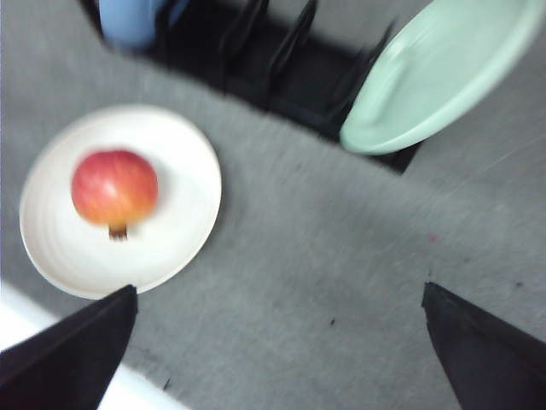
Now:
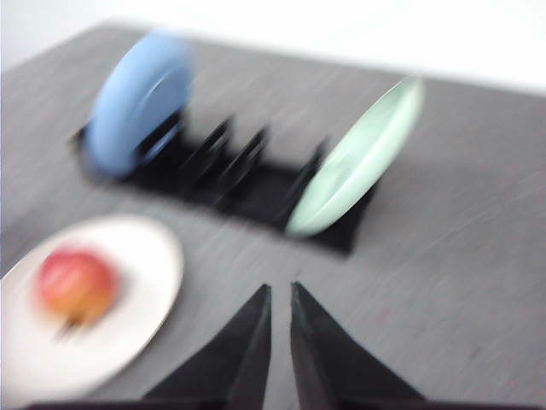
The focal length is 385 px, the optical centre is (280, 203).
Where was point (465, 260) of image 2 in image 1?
[527, 183]
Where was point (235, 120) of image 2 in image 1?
out of view
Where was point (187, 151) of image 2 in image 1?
[219, 15]
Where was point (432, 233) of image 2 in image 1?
[497, 148]
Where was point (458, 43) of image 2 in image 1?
out of view
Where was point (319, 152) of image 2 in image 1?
[385, 38]
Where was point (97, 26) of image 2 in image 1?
out of view
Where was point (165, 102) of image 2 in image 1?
out of view
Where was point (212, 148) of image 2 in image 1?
[250, 17]
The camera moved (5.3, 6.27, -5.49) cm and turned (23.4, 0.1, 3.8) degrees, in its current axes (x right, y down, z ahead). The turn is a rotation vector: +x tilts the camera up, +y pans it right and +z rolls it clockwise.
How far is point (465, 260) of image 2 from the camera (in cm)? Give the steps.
Match in image 1: (527, 183)
Lens distortion: small
With the camera's turn undone = (527, 183) rotated by (-23.4, -0.1, -3.8) degrees = (543, 328)
Shift in x = 543 - 465 = 78 px
Pixels from centre = 543 - 280 = 263 px
Depth = (focal length * move right - pixels from centre * move ahead) / shift = (385 * 5.3 - 263 * (-5.49)) / 78 = (2040.5 - (-1443.87)) / 78 = 3484.37 / 78 = 44.7 cm
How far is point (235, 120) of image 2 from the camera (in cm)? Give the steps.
Match in image 1: out of view, so can't triangulate
Depth ≈ 67.9 cm
